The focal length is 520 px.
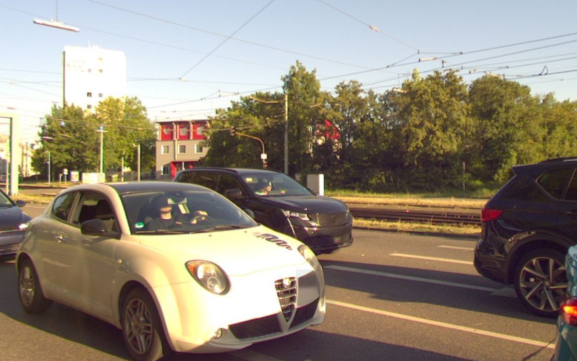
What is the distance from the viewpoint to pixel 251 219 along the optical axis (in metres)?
5.53

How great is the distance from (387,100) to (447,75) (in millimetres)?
15457

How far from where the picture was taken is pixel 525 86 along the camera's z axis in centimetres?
4630

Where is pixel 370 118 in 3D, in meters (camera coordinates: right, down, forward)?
(9.50, -6.93, 59.13)

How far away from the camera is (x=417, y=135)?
45.0 meters

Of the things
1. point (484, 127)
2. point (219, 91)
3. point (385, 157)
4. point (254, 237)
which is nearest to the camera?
point (254, 237)

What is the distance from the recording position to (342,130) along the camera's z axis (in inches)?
2212

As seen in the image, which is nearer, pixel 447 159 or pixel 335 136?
pixel 447 159

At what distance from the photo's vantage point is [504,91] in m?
45.6

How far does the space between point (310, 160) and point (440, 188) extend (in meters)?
17.4

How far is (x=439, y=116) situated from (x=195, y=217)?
42225mm

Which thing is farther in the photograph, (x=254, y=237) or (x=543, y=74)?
(x=543, y=74)

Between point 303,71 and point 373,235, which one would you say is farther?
point 303,71

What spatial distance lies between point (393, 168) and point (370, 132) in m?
5.00

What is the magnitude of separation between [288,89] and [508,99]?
27767 mm

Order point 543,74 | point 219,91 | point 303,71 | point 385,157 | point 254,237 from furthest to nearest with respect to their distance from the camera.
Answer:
point 303,71, point 385,157, point 219,91, point 543,74, point 254,237

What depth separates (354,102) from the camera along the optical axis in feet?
181

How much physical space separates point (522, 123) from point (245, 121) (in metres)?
32.2

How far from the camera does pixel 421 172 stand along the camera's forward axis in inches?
1852

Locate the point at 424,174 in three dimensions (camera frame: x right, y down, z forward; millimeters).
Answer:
(12639, -513, 47124)

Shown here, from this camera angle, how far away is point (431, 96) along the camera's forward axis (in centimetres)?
4980

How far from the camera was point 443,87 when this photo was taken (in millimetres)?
47078

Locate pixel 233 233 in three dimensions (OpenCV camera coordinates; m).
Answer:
(-0.49, 0.47, 4.87)
